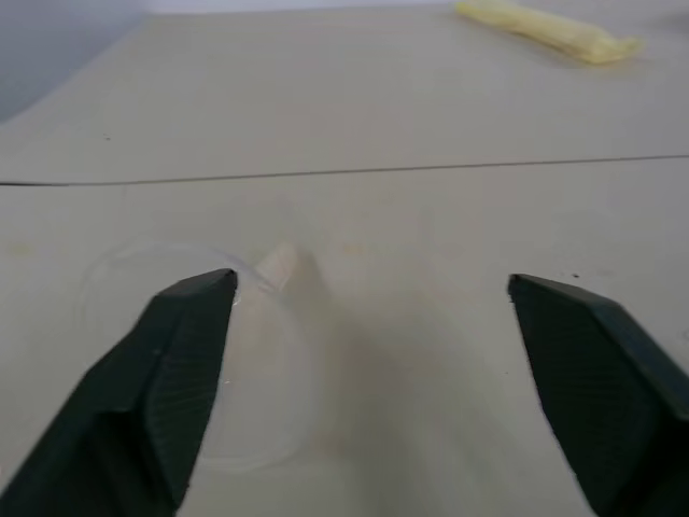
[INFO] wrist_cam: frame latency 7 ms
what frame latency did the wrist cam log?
7 ms
Out of the surface at (345, 498) and the pale yellow packet at (549, 29), which is closer in?
The surface at (345, 498)
Camera distance of the surface at (357, 177)?
Roughly 234 millimeters
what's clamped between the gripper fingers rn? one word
Nothing
Checking: how far is the surface at (319, 251) from my camera right now?
Roughly 189 millimeters
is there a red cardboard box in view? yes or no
No, no red box.
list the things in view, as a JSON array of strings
["two dark gripper fingers", "clear round object", "small beige object", "pale yellow packet", "pale surface with a dark seam"]
